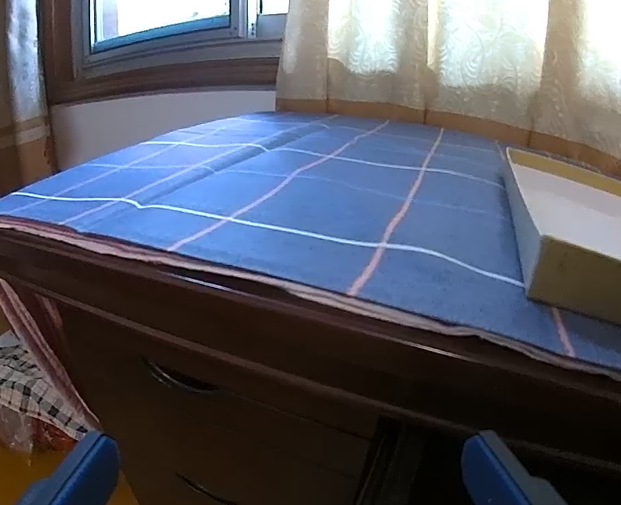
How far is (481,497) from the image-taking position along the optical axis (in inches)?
3.37

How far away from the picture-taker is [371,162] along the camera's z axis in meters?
0.379

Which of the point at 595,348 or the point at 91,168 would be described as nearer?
the point at 595,348

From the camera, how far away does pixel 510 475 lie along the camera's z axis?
76 millimetres

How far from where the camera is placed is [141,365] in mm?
301

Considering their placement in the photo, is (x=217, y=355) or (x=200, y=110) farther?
(x=200, y=110)

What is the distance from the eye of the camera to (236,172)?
1.073ft

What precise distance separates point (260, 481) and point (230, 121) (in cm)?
49.0

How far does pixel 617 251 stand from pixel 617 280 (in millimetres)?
122

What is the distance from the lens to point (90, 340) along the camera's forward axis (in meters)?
0.319

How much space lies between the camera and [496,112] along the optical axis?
60.2cm

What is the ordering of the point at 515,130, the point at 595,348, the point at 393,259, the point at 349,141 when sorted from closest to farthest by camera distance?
the point at 595,348, the point at 393,259, the point at 349,141, the point at 515,130

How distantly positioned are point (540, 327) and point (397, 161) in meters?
0.265

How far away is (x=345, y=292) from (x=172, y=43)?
37.35 inches

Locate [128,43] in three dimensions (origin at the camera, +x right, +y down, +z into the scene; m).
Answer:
(-0.467, -0.576, 0.931)

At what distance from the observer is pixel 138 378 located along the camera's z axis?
0.312 meters

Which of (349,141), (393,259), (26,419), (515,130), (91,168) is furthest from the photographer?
(26,419)

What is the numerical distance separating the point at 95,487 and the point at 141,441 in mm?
343

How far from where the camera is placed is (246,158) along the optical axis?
378 millimetres

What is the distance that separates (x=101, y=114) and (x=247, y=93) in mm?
461

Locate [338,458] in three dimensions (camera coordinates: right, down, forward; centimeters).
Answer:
(2.0, 13.7, 25.3)

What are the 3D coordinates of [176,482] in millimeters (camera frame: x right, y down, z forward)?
(-144, 243, 378)

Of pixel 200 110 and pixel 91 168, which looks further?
pixel 200 110
